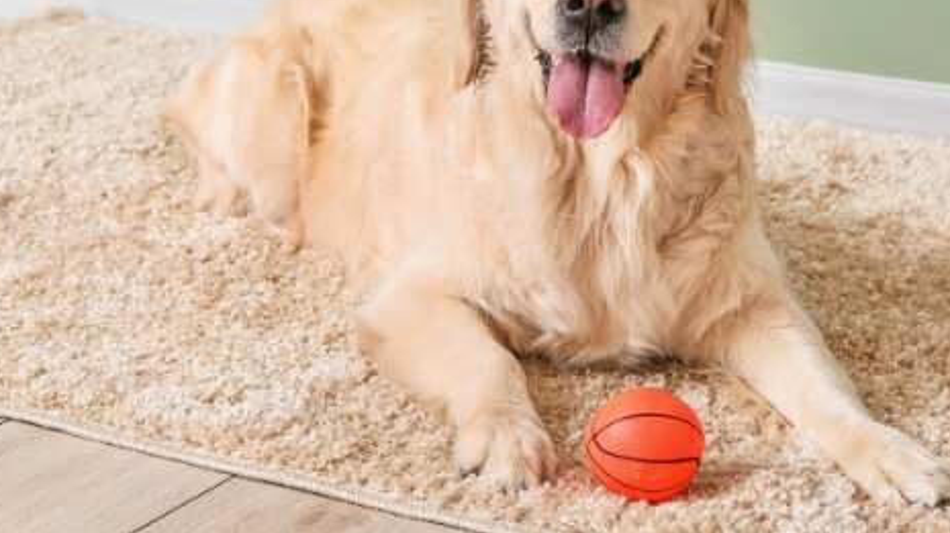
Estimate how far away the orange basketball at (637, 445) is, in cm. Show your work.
Edges: (583, 444), (705, 444)
Actual size ≈ 15.8 cm
Apparent size = 705 − 583 = 122 px
Focal length ≈ 1510 px
Depth = focal length × actual size / apparent size = 1510 × 15.8 / 122 = 195.6 cm
